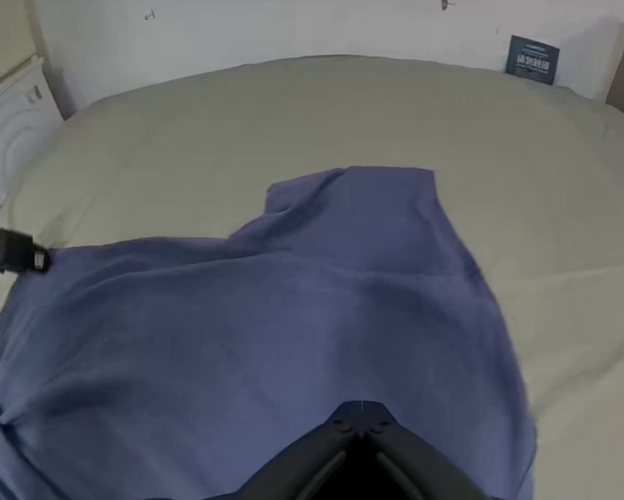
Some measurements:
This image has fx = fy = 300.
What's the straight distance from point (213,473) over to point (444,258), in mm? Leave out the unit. 248
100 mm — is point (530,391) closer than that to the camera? no
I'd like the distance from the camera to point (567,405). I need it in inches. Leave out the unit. 5.7
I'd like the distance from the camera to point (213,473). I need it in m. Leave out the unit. 0.155
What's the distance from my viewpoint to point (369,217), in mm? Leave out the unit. 278
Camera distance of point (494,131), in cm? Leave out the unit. 38.8
